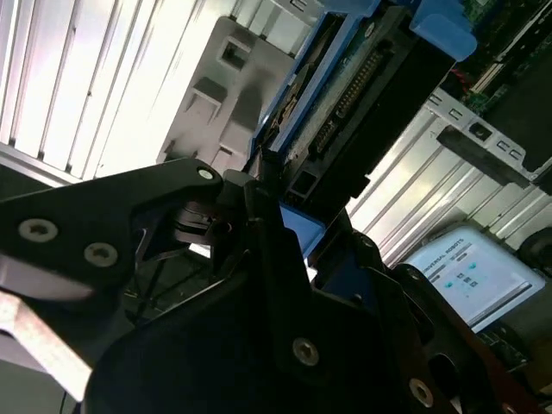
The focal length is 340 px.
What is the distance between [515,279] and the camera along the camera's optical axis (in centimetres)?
55.3

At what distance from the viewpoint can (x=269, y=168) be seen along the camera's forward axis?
0.445 feet

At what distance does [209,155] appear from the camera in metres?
0.47

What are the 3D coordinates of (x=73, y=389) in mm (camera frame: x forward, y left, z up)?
(60, 36, -33)

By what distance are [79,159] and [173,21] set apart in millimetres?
243

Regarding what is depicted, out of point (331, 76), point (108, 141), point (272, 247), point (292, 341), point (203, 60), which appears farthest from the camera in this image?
point (108, 141)

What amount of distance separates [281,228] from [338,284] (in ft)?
0.11

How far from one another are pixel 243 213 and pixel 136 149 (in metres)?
0.43

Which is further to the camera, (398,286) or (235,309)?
(398,286)

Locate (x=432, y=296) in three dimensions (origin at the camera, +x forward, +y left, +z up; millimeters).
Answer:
(109, -51, -29)

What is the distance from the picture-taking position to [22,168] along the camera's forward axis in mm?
500

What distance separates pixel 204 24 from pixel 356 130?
0.36 m

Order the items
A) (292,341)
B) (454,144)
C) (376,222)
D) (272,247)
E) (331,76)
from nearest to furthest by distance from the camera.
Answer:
(292,341) → (272,247) → (331,76) → (454,144) → (376,222)

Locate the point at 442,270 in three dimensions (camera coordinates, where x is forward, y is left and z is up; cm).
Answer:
(54.3, -26.9, -10.4)

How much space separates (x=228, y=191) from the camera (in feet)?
0.37

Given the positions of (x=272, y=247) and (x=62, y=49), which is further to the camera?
(x=62, y=49)

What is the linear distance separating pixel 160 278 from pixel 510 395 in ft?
5.42

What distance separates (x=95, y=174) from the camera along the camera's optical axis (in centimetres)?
51.0

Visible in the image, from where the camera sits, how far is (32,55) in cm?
42.1

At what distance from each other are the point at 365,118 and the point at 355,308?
0.06 meters

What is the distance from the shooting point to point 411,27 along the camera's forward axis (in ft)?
0.32

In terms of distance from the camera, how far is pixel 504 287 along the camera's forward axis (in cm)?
56.4
